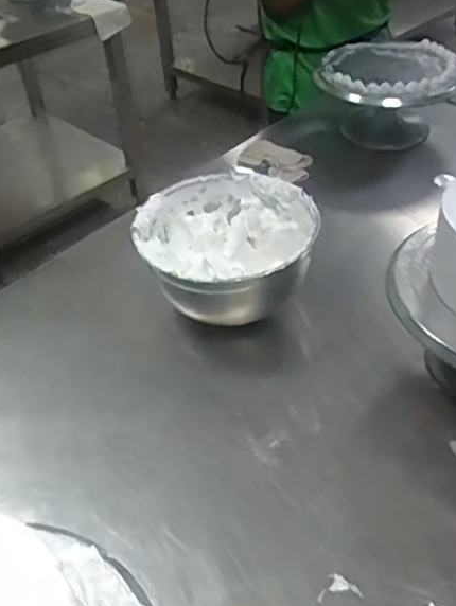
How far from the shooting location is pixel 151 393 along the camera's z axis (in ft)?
2.72

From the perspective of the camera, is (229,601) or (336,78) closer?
(229,601)

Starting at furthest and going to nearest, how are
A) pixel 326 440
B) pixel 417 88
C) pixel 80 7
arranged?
1. pixel 80 7
2. pixel 417 88
3. pixel 326 440

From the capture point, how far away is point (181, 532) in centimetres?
69.2

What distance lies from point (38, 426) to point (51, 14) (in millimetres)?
1537

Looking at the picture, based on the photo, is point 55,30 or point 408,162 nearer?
point 408,162

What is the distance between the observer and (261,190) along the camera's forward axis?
0.91 meters

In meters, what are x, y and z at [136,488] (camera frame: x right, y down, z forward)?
(-0.102, 0.207, 0.734)

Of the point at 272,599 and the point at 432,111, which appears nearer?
the point at 272,599

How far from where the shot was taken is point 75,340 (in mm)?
893

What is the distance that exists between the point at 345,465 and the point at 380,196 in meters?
0.63

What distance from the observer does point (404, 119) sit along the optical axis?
122.4cm

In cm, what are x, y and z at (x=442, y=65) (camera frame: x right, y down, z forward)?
(37.6, -41.7, 108.8)

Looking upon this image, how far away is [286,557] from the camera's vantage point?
663 mm

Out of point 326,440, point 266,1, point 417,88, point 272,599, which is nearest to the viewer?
point 272,599

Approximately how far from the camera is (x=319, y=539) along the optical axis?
675 mm

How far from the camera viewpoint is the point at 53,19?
1.90 metres

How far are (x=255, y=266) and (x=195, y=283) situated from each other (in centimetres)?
18.2

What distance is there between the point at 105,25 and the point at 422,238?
1.46 m

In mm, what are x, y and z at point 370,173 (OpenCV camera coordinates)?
(267, -244, 1181)

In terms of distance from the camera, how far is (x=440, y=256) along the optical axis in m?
0.68

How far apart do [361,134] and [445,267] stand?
0.67 metres

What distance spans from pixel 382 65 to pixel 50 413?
828mm
